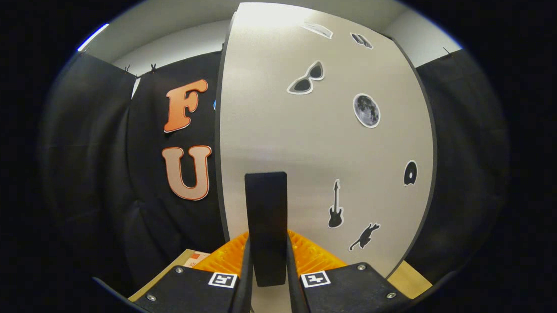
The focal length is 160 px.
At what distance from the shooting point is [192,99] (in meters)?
0.783

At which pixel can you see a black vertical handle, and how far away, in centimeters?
(267,202), 11.7 centimeters

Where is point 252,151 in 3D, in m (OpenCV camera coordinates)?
(-0.025, -0.006, 0.156)

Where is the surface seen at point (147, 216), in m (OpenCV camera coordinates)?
(-0.837, 0.438, 0.731)

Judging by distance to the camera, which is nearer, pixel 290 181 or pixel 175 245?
pixel 290 181

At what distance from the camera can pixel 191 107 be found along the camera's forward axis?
78.2 cm

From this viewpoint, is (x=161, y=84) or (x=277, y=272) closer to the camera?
(x=277, y=272)

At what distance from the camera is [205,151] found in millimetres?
771

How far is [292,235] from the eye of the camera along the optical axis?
12.9 centimetres

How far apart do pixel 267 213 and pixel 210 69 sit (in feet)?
3.349

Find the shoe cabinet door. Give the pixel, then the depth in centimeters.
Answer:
(324, 142), 17.1 centimeters

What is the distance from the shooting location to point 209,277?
0.185ft

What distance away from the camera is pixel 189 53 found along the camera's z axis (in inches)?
32.37

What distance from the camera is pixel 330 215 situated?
0.173 metres

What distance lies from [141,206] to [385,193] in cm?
119.7

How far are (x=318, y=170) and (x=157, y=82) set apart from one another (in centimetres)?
122.3

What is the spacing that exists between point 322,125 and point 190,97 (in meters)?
0.893

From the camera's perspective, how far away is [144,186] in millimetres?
750

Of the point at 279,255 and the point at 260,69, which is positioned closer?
the point at 279,255
